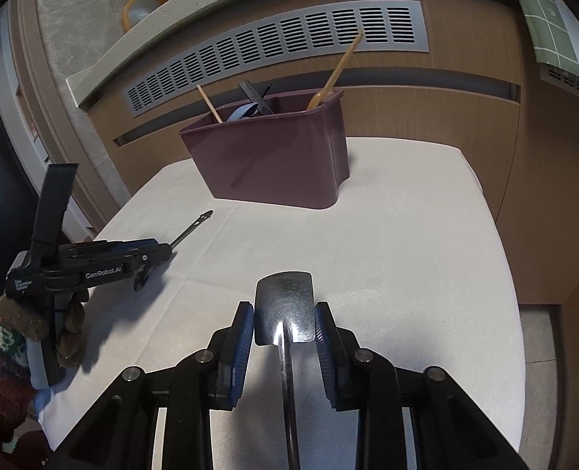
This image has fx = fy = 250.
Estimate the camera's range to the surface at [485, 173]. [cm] 29.8 cm
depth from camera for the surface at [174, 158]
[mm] 502 mm
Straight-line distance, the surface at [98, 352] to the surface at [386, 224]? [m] 0.313 m
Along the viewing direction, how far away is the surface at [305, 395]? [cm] 12.4 cm
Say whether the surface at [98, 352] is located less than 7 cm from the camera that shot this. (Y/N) N
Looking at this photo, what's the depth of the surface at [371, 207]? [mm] 235 mm
